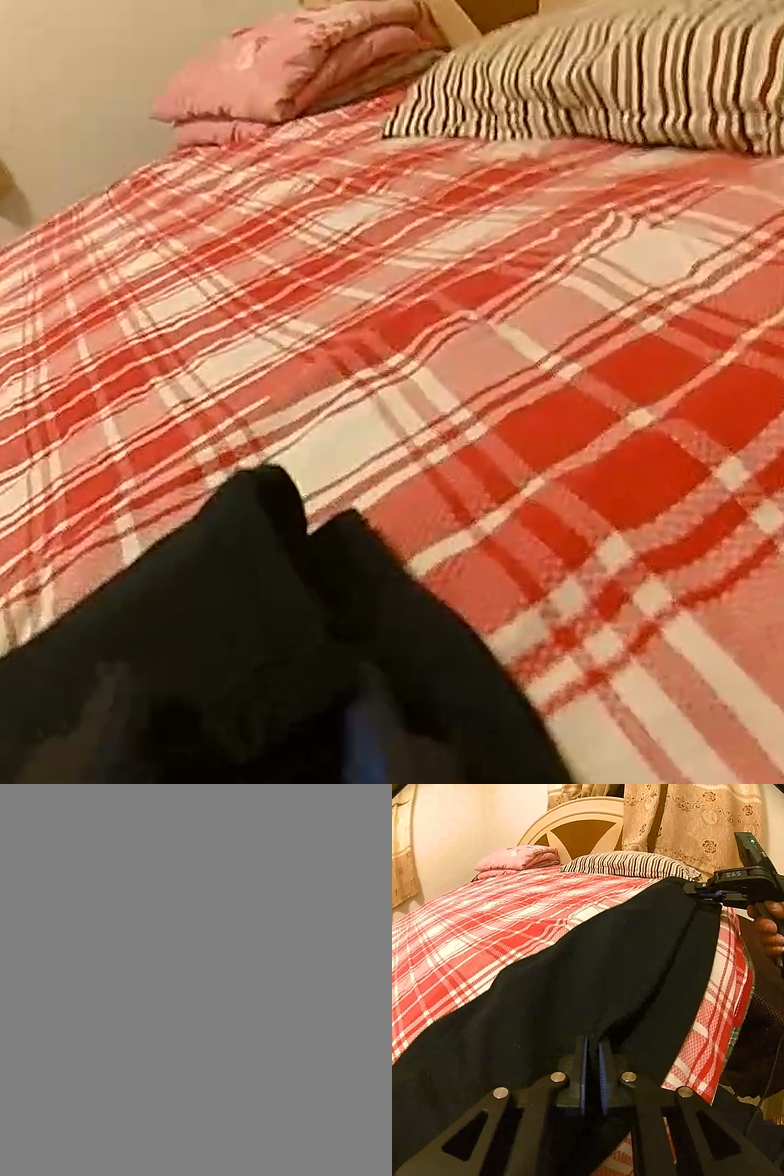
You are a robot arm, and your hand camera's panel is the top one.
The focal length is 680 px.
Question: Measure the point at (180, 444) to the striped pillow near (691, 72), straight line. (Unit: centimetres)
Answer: From the point at (180, 444) to the striped pillow near (691, 72) it is 46.5 centimeters.

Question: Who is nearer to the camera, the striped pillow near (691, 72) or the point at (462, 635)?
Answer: Between the striped pillow near (691, 72) and the point at (462, 635), the one closer to the camera is the point at (462, 635).

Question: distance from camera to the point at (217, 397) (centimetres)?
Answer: The point at (217, 397) lies at roughly 35.4 centimeters from the camera.

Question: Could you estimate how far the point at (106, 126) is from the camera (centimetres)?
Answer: From the viewpoint of this photo, the point at (106, 126) is 210.8 centimeters away.

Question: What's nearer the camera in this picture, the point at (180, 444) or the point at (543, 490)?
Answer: Of the point at (180, 444) and the point at (543, 490), the shallower in depth is the point at (543, 490).

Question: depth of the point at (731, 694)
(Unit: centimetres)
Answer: From the viewpoint of this photo, the point at (731, 694) is 11.3 centimeters away.

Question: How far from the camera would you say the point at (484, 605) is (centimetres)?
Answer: The point at (484, 605) has a depth from the camera of 15.6 centimeters.

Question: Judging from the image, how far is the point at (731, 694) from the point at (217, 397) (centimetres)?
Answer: The Euclidean distance from the point at (731, 694) to the point at (217, 397) measures 29.7 centimeters.

